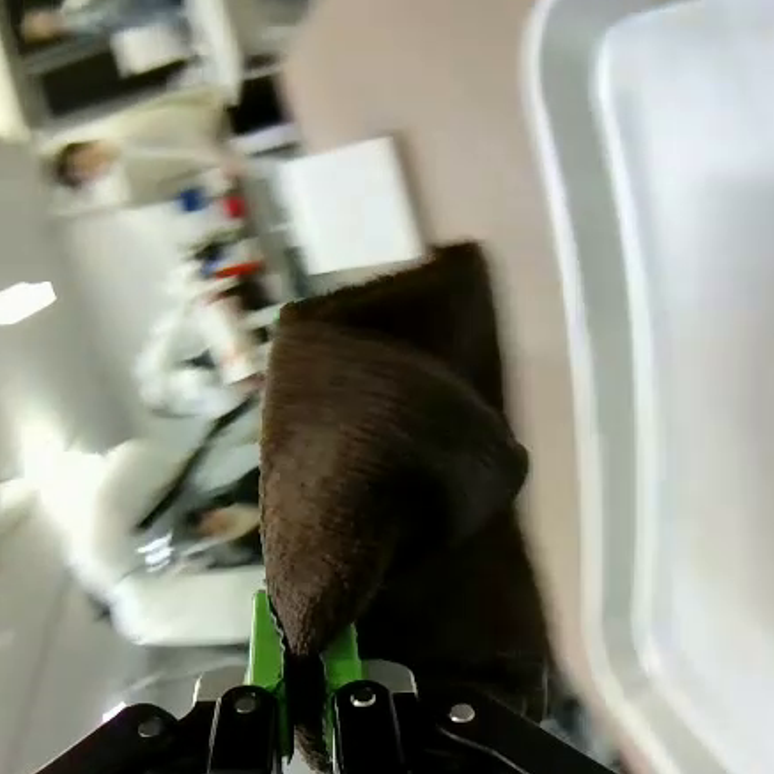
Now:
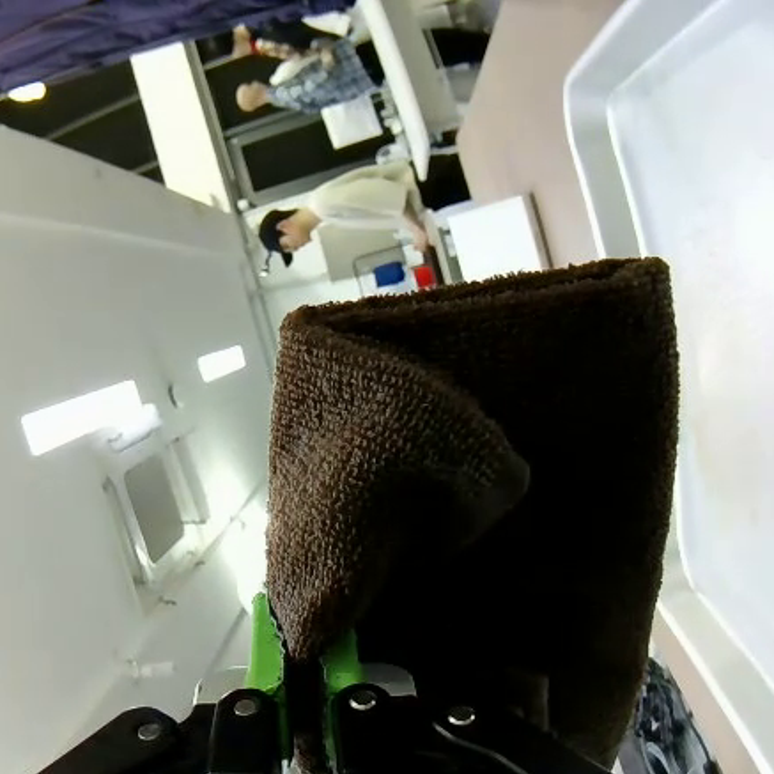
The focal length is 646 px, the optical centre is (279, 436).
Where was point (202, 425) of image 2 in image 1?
[11, 374]
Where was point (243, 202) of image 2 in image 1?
[37, 132]
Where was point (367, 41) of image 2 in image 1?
out of view
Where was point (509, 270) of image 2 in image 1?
[366, 229]
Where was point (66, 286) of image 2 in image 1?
out of view
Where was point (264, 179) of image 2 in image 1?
[61, 107]
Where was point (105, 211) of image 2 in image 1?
out of view
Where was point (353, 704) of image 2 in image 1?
on the gripper
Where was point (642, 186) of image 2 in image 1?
[648, 167]
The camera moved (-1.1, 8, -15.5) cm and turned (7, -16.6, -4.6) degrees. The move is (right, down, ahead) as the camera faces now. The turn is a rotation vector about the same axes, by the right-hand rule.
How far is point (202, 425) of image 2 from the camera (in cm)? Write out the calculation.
Same point in image 1: (11, 374)
Lens distortion: too large to triangulate
Depth ≈ 437.1 cm
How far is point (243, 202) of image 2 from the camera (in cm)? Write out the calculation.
Same point in image 1: (37, 132)
Lens distortion: too large to triangulate
Depth ≈ 658.1 cm
